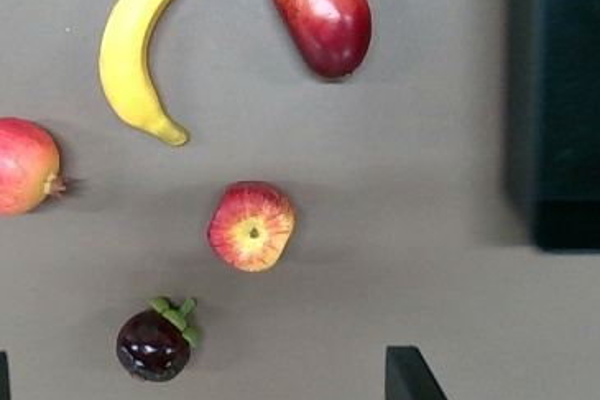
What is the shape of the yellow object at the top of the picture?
Long and curved.
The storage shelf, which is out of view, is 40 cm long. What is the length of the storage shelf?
40 cm.
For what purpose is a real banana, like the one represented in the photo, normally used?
A banana is normally peeled and eaten as food.
i need the depth for the point at <249, 224>
Reply in plain English.
In this image, the depth of the point at <249, 224> is roughly 48.8 cm.
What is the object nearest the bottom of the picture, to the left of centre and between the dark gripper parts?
It is a dark mangosteen with a green stem and cap.
how far in front of the tool tip is the dark mangosteen at <155, 341>, along the approach
Reply in plain English.
The forward distance from the fingertips along the tool axis to the dark mangosteen at <155, 341> is 33.8 cm.
